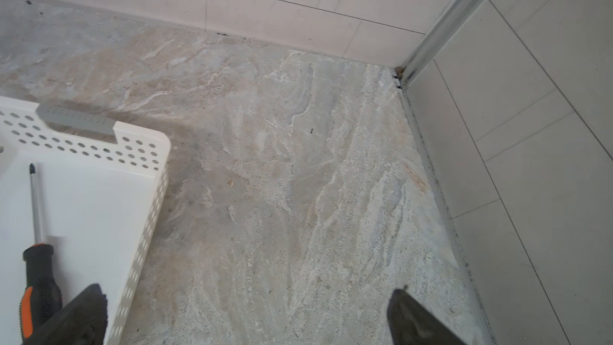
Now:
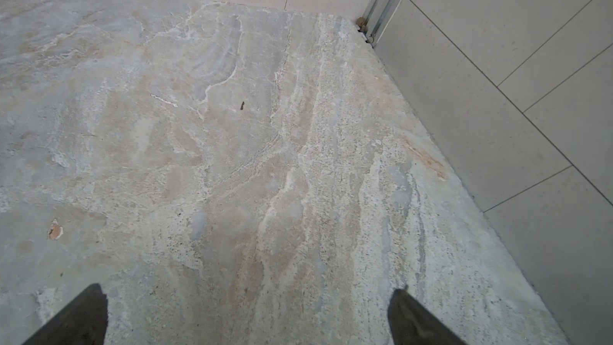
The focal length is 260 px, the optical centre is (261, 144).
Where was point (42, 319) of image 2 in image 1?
[231, 216]
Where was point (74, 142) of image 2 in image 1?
[231, 141]
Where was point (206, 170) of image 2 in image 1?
[292, 166]
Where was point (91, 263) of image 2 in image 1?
[245, 199]
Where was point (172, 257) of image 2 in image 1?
[277, 203]
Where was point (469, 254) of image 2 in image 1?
[424, 234]
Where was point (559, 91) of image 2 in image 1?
[503, 155]
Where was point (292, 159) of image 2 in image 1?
[336, 167]
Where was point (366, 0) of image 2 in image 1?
[405, 55]
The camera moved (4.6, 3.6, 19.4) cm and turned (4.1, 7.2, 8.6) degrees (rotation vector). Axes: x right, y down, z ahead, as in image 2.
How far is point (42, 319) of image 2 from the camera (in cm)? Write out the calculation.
Match in image 1: (231, 216)
Lens distortion: small, but non-square pixels can throw off triangulation
Depth by eye ~ 13.3 cm
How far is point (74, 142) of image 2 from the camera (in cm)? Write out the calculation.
Match in image 1: (231, 141)
Lens distortion: small
Without the rotation = (231, 141) rotated by (-4.1, -7.2, -8.6) degrees = (199, 167)
Shift in x = 199 - 74 = 125 px
Pixels from centre = 199 - 261 = -62 px
Depth = (focal length * move right - pixels from centre * move ahead) / shift = (260 * 4.6 - (-62) * 19.4) / 125 = (1196 - (-1202.8)) / 125 = 2398.8 / 125 = 19.2 cm
